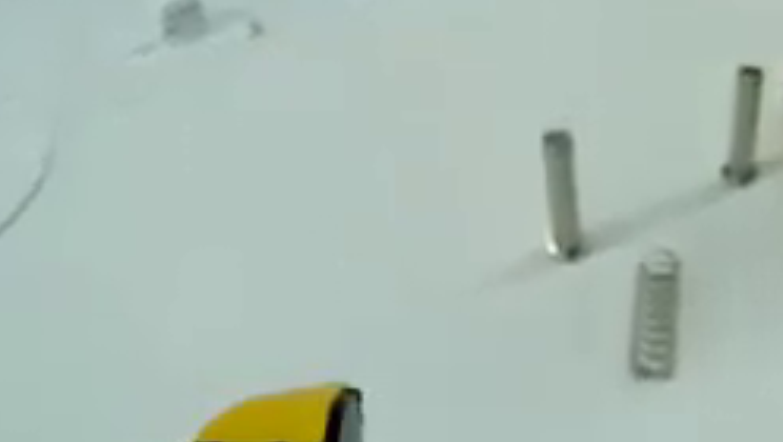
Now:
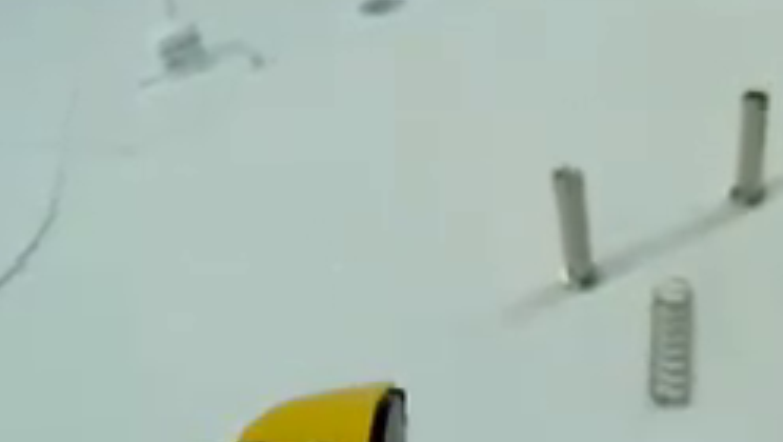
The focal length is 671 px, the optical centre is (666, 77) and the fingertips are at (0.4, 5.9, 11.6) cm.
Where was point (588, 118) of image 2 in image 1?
[582, 89]
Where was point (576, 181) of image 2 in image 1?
[566, 147]
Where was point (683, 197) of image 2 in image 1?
[674, 171]
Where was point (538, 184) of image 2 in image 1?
[528, 150]
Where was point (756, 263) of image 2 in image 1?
[746, 240]
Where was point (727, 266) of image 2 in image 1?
[717, 242]
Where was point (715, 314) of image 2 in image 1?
[702, 288]
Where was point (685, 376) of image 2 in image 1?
[669, 348]
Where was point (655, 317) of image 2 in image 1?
[640, 287]
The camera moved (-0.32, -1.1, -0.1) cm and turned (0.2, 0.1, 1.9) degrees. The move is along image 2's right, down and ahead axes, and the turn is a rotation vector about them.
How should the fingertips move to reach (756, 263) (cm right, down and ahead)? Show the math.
In image 1: (746, 240)
Lens distortion: too large to triangulate
Depth: about 28.1 cm
Right of the camera: about 3.9 cm
Down from the camera: about 8.1 cm
Offset = (right, down, depth) - fingertips = (3.9, 8.1, 28.1) - (0.4, 5.9, 11.6) = (3.5, 2.2, 16.5) cm
Is that point where the fingertips would close? no
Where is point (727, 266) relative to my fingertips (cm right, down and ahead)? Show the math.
In image 1: (717, 242)
Lens distortion: too large to triangulate
Depth: about 28.0 cm
Right of the camera: about 2.6 cm
Down from the camera: about 8.2 cm
Offset = (right, down, depth) - fingertips = (2.6, 8.2, 28.0) - (0.4, 5.9, 11.6) = (2.2, 2.3, 16.4) cm
Is that point where the fingertips would close? no
